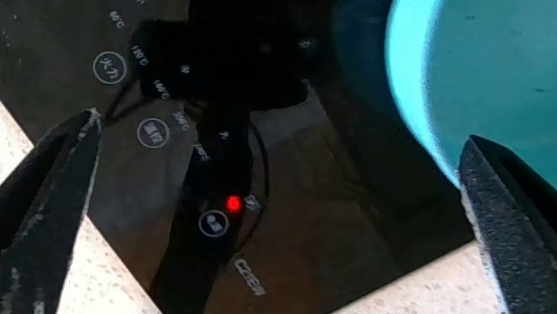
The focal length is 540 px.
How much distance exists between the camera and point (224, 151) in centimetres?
21.6

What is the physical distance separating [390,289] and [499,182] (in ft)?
0.514

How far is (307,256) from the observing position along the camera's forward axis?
23.7 centimetres

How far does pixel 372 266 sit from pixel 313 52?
99 millimetres

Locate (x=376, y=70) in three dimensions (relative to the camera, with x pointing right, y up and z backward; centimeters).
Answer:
(3.7, 3.4, -21.4)

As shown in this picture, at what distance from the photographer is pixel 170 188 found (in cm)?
21.8

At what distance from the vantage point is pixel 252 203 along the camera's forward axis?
0.225 metres

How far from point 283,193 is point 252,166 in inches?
0.70

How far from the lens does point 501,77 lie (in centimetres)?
21.6

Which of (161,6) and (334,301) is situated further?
(334,301)

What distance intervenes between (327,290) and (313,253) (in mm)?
20

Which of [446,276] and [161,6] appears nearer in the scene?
[161,6]

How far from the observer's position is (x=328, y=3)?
20.3 centimetres

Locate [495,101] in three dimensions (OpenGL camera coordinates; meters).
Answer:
(0.084, 0.022, -0.218)

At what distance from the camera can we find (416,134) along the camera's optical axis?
213mm

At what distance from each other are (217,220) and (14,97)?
9.3 centimetres

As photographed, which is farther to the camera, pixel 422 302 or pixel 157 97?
pixel 422 302

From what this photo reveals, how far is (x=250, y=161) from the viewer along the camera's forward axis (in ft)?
0.718

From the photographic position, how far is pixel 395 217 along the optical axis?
0.777ft

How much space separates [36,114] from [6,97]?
1.3cm

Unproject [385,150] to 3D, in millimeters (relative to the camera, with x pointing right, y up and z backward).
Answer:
(43, 3, -226)
